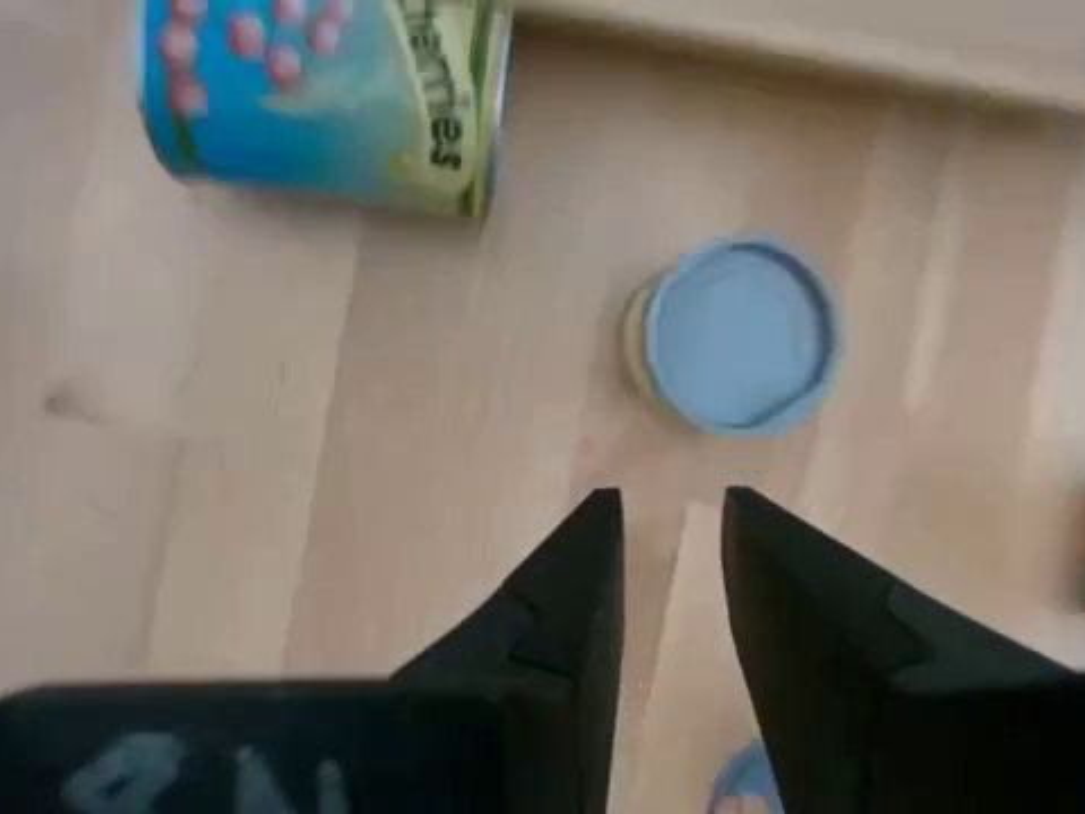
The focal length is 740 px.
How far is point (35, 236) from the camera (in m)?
0.252
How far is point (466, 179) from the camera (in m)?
0.223
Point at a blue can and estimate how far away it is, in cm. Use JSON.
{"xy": [331, 98], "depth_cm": 20.6}
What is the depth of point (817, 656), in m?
0.072
